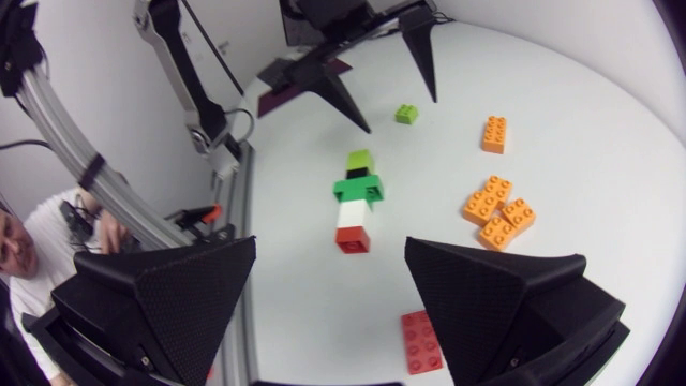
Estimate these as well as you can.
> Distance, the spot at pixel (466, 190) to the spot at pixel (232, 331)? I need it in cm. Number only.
33.2
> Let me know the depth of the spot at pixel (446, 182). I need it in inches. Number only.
11.7
